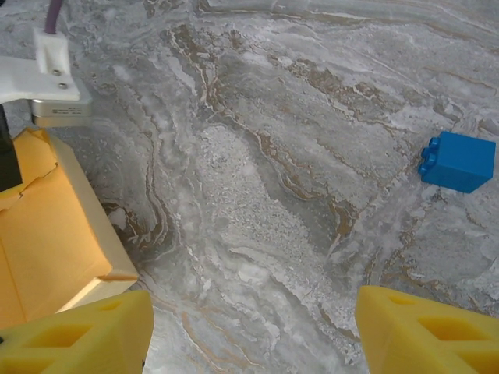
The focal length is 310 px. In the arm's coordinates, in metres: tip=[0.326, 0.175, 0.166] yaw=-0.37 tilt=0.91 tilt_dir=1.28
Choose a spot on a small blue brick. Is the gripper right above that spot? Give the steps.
Small blue brick: pixel (458, 160)
Where the gripper would land: (277, 323)
Gap right in the picture ≈ 0.145 m
Gap up in the picture ≈ 0.107 m
Picture right, in the arm's axes = (cos(yaw), sin(yaw)) = (cos(-0.37), sin(-0.37)) = (0.932, -0.362)
Picture up, in the arm's axes = (-sin(yaw), cos(yaw)) = (0.362, 0.932)
Move = gap right * picture right + gap up * picture up = 0.145 * (0.932, -0.362) + 0.107 * (0.362, 0.932) = (0.174, 0.047) m
Target = tip + move = (0.326, 0.175) + (0.174, 0.047) = (0.500, 0.222) m
Length of the move = sqrt(0.174^2 + 0.047^2) = 0.180 m
Lined up (within 0.02 m)? 0.180 >= 0.02, so no
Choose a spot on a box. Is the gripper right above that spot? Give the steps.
Box: pixel (47, 234)
Where the gripper would land: (277, 323)
Gap right in the picture ≈ -0.181 m
Gap up in the picture ≈ 0.069 m
Picture right, in the arm's axes = (cos(yaw), sin(yaw)) = (cos(-0.37), sin(-0.37)) = (0.932, -0.362)
Picture up, in the arm's axes = (-sin(yaw), cos(yaw)) = (0.362, 0.932)
Move = gap right * picture right + gap up * picture up = -0.181 * (0.932, -0.362) + 0.069 * (0.362, 0.932) = (-0.144, 0.130) m
Target = tip + move = (0.326, 0.175) + (-0.144, 0.130) = (0.182, 0.305) m
Length of the move = sqrt((-0.144)^2 + 0.130^2) = 0.194 m
Lined up (within 0.02 m)? 0.194 >= 0.02, so no
